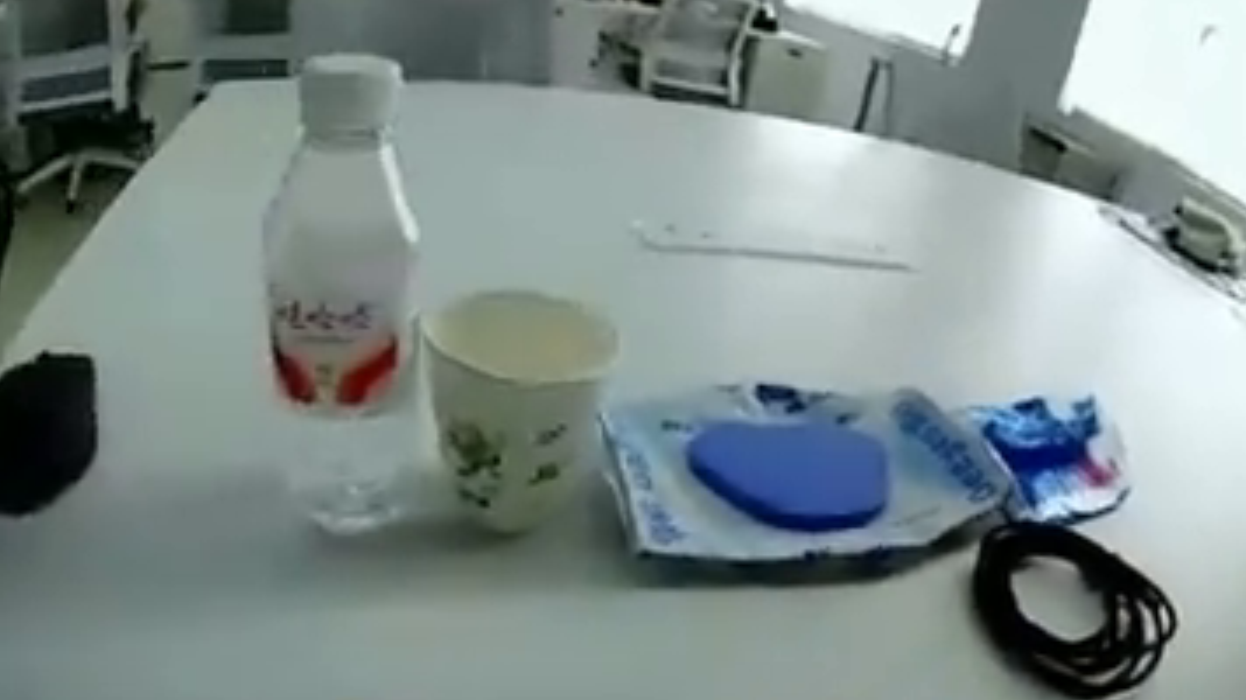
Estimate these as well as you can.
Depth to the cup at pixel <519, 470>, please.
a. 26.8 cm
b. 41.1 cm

a.

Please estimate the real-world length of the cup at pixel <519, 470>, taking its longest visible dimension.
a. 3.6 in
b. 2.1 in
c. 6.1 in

a.

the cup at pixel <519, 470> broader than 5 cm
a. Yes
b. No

a.

